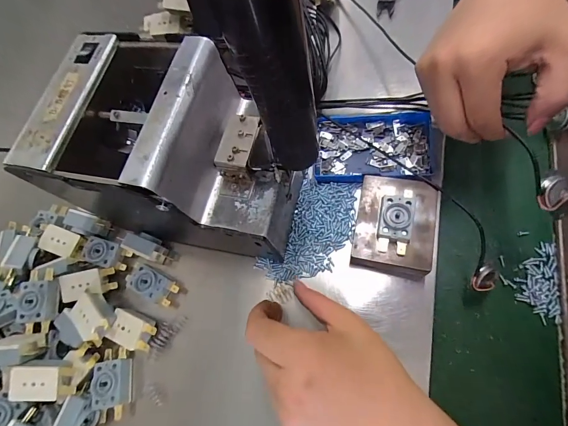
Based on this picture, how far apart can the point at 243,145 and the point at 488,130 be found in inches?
7.10

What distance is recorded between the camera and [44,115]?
22.3cm

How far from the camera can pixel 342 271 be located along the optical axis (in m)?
0.287

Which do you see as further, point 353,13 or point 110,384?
point 353,13

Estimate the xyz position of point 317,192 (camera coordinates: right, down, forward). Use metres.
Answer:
(0.034, -0.020, 0.315)

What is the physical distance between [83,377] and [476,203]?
39.9 centimetres

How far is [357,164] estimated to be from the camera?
320mm

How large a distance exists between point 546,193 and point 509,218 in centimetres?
9.0

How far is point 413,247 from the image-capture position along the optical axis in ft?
0.856

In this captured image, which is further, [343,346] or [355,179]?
[355,179]

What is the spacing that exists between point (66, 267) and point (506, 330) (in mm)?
413

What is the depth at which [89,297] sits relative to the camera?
0.297 m

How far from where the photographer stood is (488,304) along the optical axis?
27.7 centimetres

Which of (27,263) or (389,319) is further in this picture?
(27,263)

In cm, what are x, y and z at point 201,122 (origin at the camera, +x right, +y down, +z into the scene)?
(-6.1, -6.7, 23.2)

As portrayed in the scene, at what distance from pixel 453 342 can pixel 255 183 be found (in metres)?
0.216

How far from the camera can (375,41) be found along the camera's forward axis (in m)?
0.399

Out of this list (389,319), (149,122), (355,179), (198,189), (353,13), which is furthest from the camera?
(353,13)

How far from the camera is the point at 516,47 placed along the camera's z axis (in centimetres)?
20.1

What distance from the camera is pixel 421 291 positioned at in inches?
10.71

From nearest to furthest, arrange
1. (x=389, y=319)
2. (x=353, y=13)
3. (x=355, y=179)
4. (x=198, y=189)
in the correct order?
(x=198, y=189) → (x=389, y=319) → (x=355, y=179) → (x=353, y=13)

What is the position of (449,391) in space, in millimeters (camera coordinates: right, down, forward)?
(135, 146, 257)

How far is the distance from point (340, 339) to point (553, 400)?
0.618 ft
